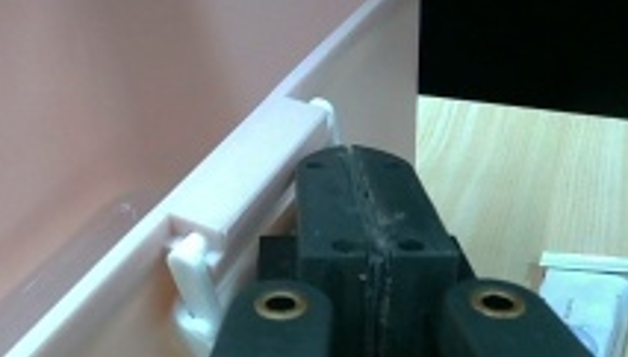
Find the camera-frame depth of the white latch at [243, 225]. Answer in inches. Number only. 3.1
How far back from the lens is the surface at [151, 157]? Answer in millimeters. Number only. 296
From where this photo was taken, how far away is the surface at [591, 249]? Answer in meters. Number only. 0.251
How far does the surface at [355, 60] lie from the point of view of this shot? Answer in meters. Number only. 0.129
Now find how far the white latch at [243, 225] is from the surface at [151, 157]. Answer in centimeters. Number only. 22.9
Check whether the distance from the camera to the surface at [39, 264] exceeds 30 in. Nope.
